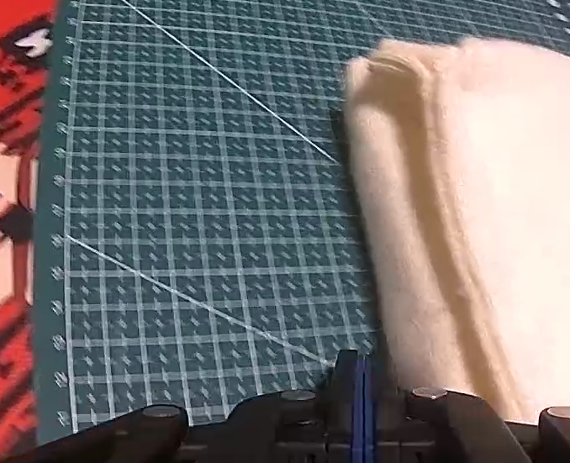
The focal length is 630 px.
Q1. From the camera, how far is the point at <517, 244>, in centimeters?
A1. About 15.9 cm

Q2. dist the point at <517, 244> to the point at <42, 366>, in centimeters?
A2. About 13.0 cm

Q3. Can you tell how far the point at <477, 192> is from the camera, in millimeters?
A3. About 161 mm

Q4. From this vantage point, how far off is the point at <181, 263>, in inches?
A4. About 7.1 in

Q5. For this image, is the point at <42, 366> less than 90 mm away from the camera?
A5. No

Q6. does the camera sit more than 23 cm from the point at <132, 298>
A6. No

